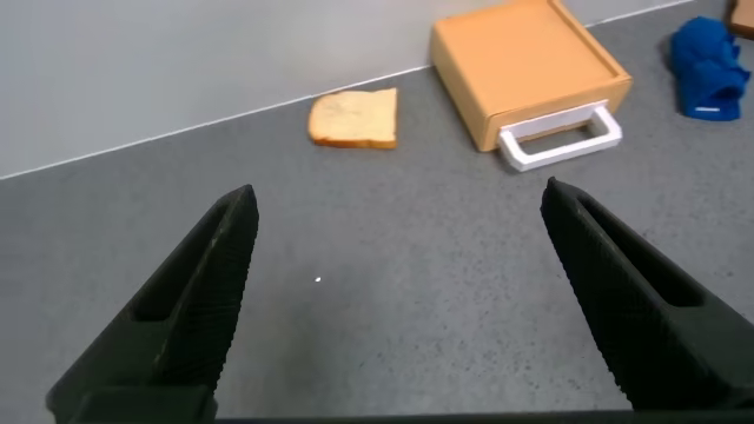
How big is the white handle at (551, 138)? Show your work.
True span ≈ 15.2 cm
Edges: (503, 151), (615, 121)
Span in pixels = √((615 - 503)² + (151 - 121)²) = 116 px
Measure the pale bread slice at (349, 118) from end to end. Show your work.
True span ≈ 13.2 cm
Edges: (309, 118), (395, 118)
Span in pixels = 395 - 309 = 86 px
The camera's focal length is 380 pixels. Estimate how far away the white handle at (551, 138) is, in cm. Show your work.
Depth = focal length × true span / span in pixels = 380 × 15.2 / 116 = 49.8 cm
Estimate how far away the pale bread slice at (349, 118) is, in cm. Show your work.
Depth = focal length × true span / span in pixels = 380 × 13.2 / 86 = 58.3 cm
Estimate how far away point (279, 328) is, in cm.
44.1
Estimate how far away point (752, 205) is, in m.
0.46
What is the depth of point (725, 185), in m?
0.47
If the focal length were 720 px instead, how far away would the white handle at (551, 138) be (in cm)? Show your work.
Depth = focal length × true span / span in pixels = 720 × 15.2 / 116 = 94.3 cm
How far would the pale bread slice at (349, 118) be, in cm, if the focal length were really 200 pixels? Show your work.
Depth = focal length × true span / span in pixels = 200 × 13.2 / 86 = 30.7 cm
